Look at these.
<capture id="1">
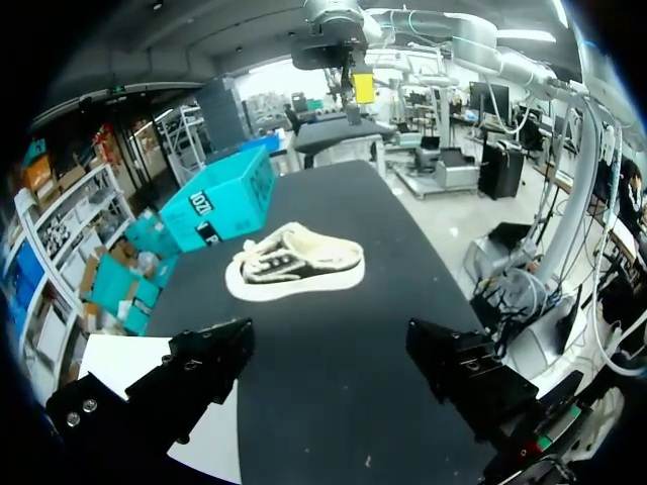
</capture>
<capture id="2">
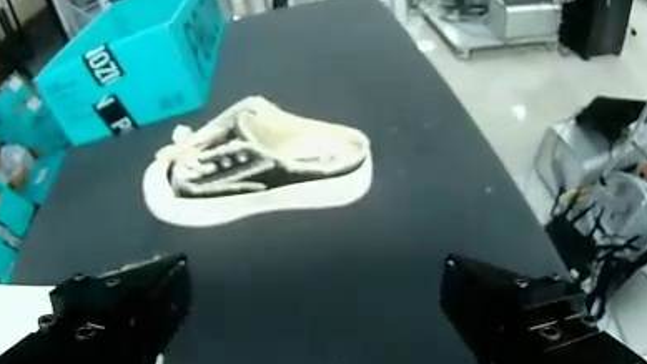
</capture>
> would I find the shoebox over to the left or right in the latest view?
left
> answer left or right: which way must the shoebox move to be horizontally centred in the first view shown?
right
